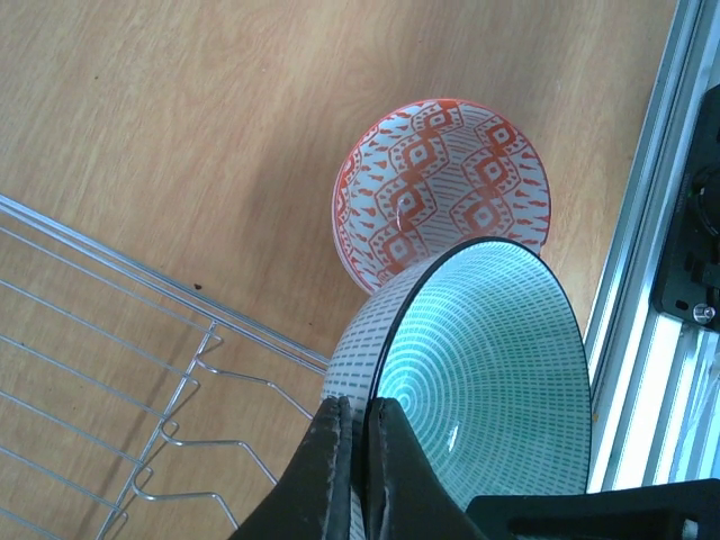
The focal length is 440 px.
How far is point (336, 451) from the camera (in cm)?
6.8
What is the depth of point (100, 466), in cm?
29.8
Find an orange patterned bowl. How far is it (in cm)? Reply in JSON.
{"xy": [443, 173], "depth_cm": 27.7}
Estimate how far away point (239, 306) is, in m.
0.316
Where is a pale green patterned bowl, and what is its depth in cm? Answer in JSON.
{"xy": [468, 338], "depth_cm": 14.6}
